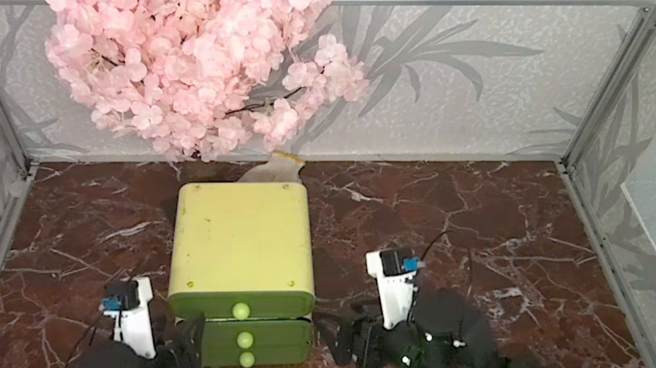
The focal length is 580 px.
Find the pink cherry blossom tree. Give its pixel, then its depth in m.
(186, 30), 0.748 m
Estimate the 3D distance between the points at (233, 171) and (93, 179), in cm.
29.4
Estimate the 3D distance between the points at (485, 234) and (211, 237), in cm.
57.4
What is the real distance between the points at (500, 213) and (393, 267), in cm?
57.6
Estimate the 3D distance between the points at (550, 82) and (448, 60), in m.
0.215
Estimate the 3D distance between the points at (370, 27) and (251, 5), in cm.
44.1
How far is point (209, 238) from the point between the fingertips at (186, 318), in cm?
12.3
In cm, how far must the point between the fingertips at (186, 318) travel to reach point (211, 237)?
12.5
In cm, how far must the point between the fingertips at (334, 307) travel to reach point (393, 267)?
13.6
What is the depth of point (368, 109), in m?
1.185
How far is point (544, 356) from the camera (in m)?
0.952
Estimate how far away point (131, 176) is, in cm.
121.0
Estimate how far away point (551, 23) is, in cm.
103.8
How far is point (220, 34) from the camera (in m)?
0.659
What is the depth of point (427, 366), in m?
0.631
